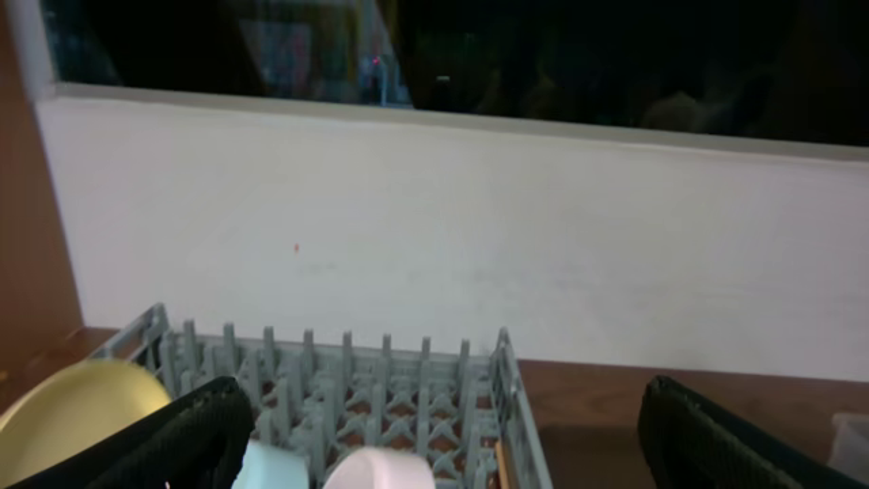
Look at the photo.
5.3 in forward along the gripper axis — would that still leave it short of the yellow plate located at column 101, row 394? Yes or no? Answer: Yes
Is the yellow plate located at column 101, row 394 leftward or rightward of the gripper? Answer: left
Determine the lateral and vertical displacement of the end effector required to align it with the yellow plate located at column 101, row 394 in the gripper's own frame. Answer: 10.8 in to the left and 7.7 in down
